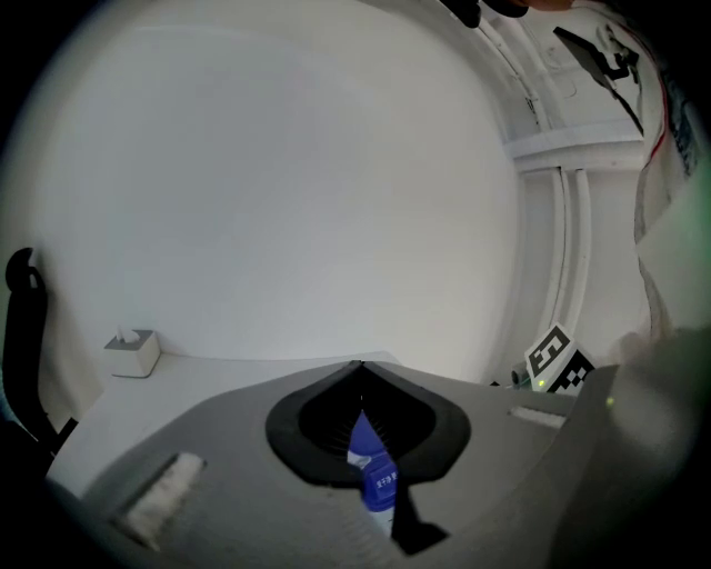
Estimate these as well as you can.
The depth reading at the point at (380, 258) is 19.6 inches.
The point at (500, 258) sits 32.9 inches from the camera.
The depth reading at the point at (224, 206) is 12.3 inches.
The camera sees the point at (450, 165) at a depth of 21.8 inches.
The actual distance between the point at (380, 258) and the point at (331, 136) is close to 14.9 inches.
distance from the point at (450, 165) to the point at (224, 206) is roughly 31.3 inches
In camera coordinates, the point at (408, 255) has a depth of 21.2 inches.
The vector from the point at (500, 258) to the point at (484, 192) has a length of 16.4 inches.
